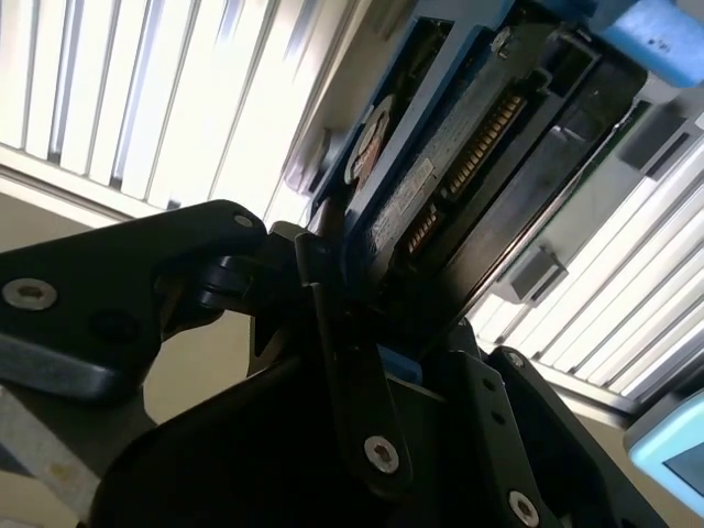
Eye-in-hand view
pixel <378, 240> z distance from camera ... 126 mm.
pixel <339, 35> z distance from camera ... 248 mm.
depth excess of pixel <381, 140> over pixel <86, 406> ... 86 mm.
